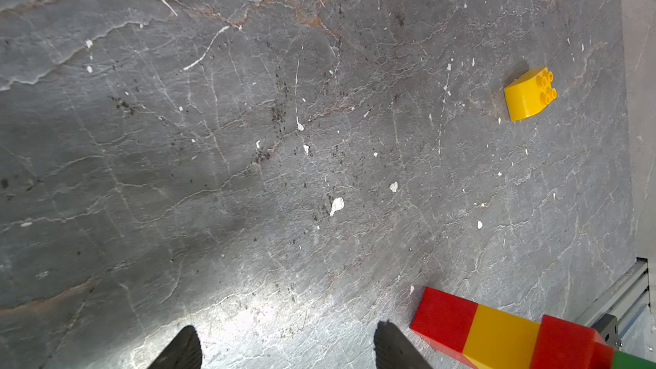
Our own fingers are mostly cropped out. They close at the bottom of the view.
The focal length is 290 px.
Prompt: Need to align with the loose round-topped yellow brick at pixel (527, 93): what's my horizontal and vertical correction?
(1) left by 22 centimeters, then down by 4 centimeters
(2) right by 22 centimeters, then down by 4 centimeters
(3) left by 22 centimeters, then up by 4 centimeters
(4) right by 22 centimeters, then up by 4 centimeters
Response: (4) right by 22 centimeters, then up by 4 centimeters

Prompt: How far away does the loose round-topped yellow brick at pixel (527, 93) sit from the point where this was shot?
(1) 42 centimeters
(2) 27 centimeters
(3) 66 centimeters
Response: (2) 27 centimeters

